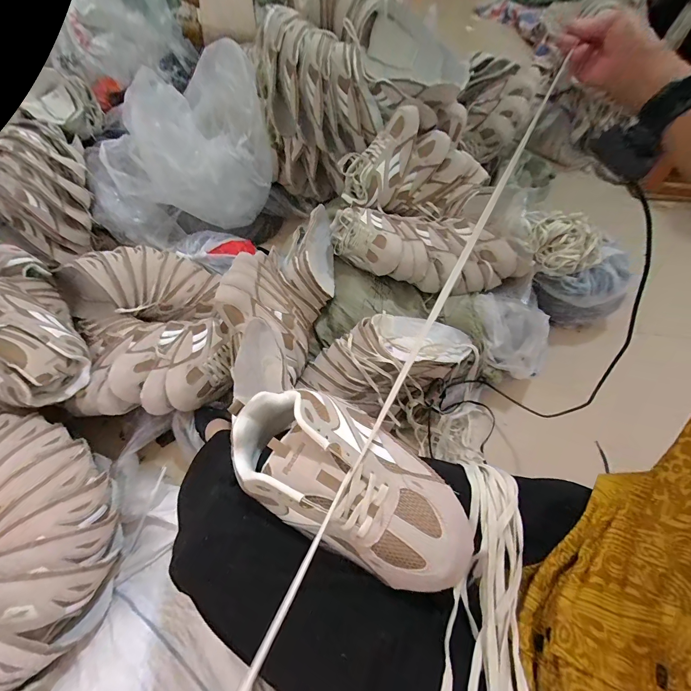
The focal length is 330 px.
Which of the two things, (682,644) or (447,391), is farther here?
(447,391)

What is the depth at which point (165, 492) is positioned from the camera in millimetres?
639

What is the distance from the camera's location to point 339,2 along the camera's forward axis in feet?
2.534

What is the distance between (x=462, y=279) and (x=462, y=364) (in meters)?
0.204

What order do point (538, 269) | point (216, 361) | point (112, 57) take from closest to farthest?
point (216, 361) → point (538, 269) → point (112, 57)

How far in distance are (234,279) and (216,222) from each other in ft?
1.141

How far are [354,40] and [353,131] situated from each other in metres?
0.195

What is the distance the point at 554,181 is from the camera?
115.1 centimetres

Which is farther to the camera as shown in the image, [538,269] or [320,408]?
[538,269]

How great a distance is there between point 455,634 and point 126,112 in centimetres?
124.8

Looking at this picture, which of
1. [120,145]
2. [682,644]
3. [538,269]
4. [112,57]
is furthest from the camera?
[112,57]

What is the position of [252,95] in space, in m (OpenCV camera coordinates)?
(-0.245, -0.661, 0.864)

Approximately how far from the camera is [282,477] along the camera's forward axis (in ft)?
1.046

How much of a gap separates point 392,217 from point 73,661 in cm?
99.8

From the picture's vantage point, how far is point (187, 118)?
2.780 feet

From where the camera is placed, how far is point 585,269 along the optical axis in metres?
0.769

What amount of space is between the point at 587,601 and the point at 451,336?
549 mm

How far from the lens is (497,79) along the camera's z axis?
1.033 meters

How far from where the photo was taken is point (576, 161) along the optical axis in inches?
49.40

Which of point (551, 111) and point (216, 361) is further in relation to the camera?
point (551, 111)

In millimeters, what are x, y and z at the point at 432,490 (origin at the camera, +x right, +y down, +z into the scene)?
(86, 143, 321)

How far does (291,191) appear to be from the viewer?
1044 millimetres

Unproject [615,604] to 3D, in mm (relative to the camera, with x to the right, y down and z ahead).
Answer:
(209, 201, 253)
